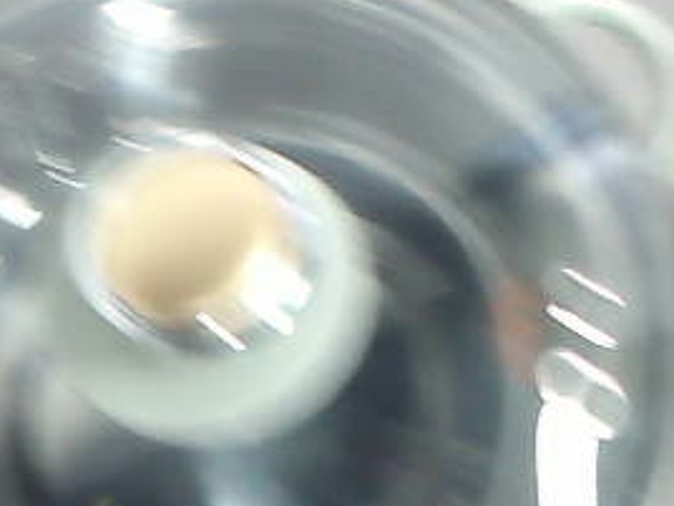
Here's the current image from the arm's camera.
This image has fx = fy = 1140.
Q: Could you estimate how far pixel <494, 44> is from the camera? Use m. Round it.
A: about 0.33 m
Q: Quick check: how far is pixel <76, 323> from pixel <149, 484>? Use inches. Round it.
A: about 5 in
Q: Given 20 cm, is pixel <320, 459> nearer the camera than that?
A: no
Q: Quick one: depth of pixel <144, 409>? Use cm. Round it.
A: about 25 cm
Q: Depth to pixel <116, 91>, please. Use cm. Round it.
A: about 36 cm
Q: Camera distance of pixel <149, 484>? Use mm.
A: about 377 mm
